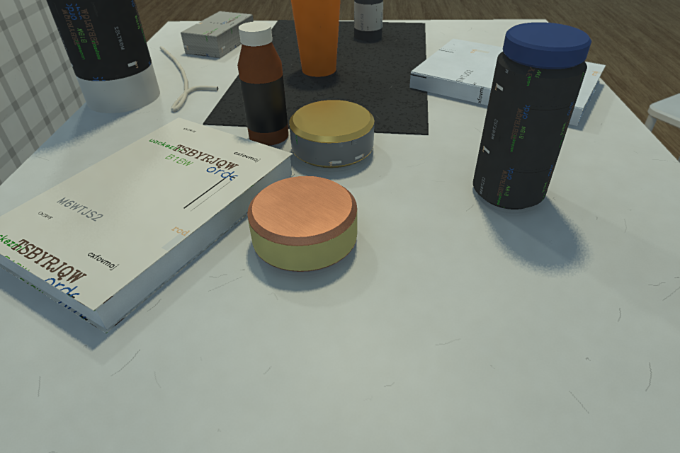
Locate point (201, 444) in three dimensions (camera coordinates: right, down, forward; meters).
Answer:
(-0.076, 0.119, 0.259)

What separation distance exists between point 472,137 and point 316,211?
0.234 metres

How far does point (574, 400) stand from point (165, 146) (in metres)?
0.397

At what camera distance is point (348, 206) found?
1.186ft

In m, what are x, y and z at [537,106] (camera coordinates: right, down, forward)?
(0.143, -0.087, 0.343)

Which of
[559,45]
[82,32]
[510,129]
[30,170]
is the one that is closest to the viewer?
[559,45]

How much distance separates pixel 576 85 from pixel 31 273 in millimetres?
412

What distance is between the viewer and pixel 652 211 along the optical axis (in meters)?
0.406

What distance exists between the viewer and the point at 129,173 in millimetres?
423

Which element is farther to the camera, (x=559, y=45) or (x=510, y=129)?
(x=510, y=129)

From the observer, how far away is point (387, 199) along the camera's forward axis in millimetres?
425

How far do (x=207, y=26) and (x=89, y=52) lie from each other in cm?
23.2

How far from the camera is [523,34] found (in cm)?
34.1

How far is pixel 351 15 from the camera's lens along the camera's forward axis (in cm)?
388.4

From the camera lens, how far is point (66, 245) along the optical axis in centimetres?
35.0

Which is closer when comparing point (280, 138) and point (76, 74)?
point (280, 138)

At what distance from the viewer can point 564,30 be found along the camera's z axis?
34.6 centimetres
